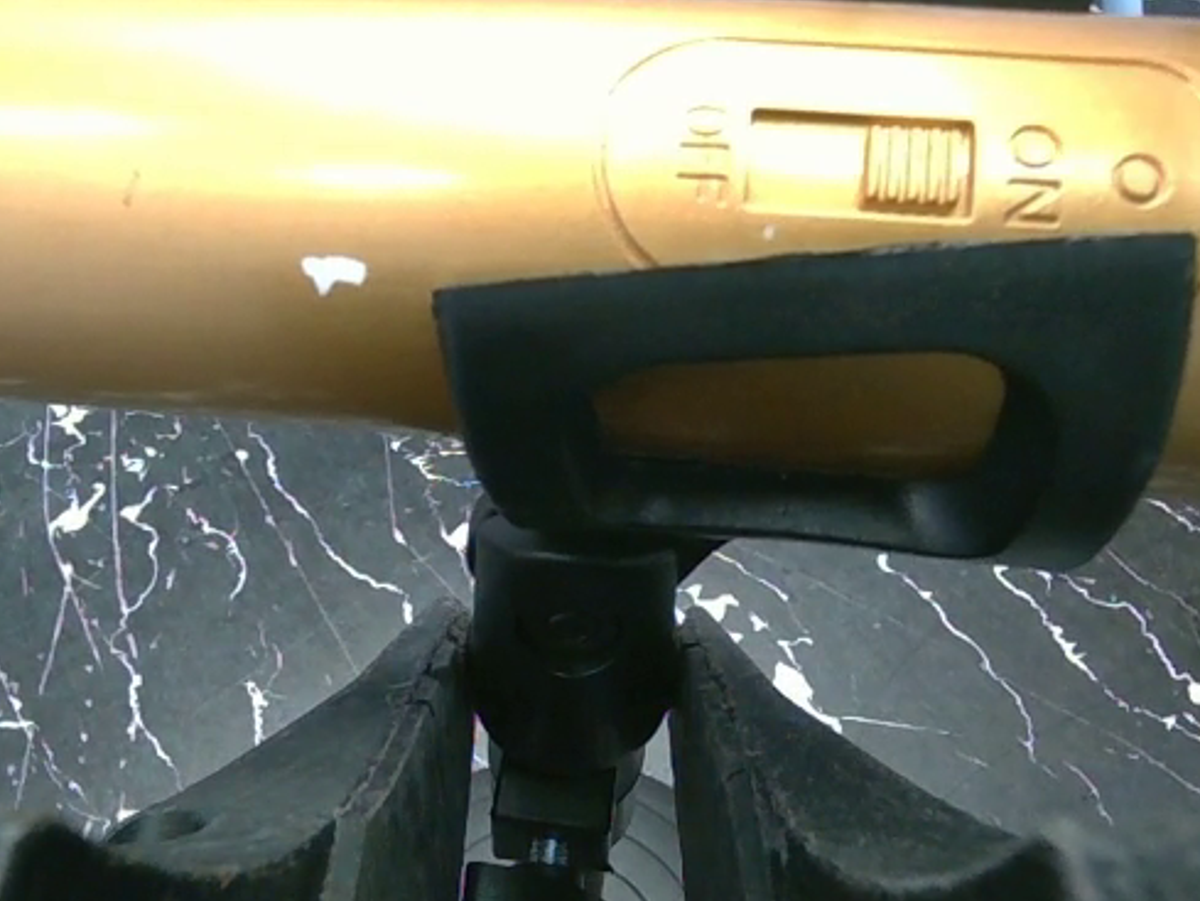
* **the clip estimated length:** 44 mm
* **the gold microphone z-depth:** 65 mm
